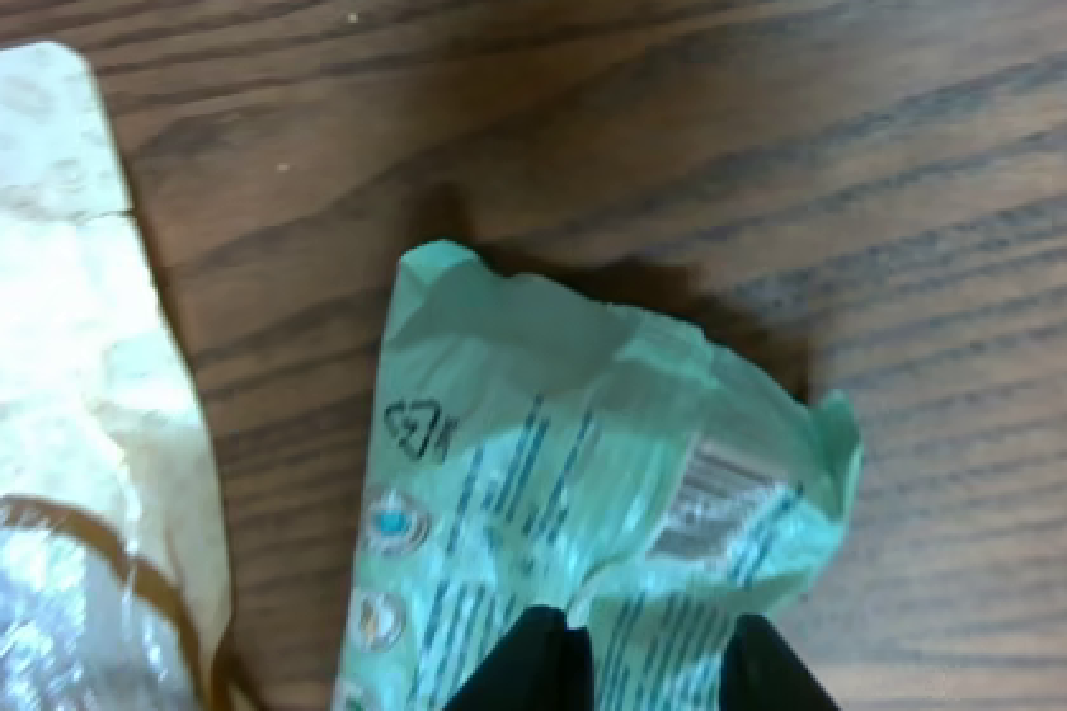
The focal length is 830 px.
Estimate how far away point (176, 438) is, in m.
0.152
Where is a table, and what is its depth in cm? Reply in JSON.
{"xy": [1053, 204], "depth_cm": 12.8}
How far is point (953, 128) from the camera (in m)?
0.125
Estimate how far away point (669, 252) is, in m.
0.135
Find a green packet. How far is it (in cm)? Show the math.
Pixel: (570, 473)
Edges: (362, 523), (804, 590)
Apparent size = sqrt((804 - 362)^2 + (590 - 523)^2) = 447 px
Real size ≈ 7.3 cm
Depth = focal length * real size / apparent size = 830 * 7.3 / 447 = 13.6 cm
